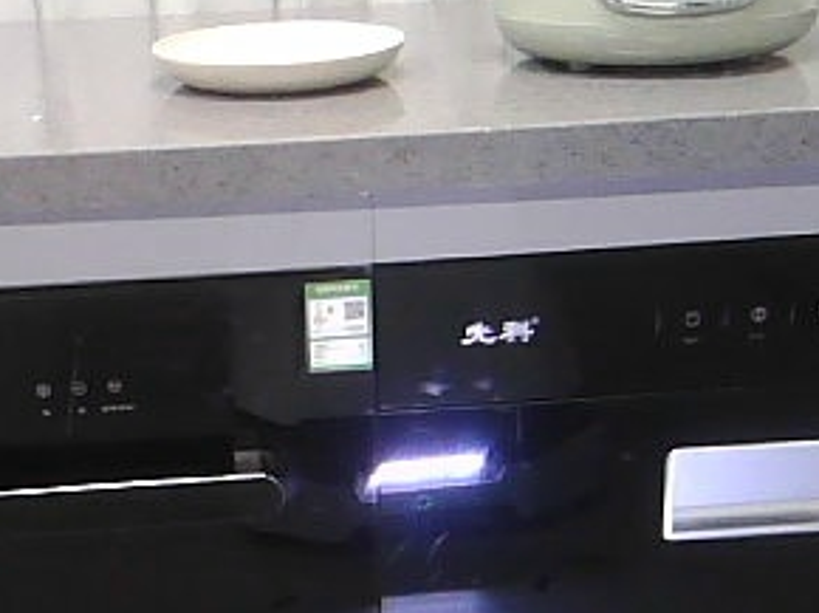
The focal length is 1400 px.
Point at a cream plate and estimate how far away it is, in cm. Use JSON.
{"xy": [309, 72], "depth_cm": 100.1}
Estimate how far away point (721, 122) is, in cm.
90.3
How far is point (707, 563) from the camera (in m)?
1.054
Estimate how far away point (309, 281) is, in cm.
94.2
